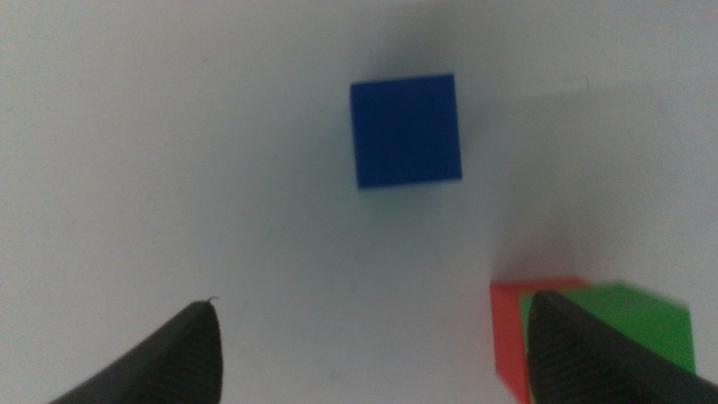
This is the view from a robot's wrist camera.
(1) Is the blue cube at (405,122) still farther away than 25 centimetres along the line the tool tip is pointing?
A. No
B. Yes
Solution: A. No
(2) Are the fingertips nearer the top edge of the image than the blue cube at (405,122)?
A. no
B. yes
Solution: A. no
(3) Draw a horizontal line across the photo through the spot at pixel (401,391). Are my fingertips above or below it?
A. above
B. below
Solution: A. above
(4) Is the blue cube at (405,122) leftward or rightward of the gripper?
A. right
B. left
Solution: A. right
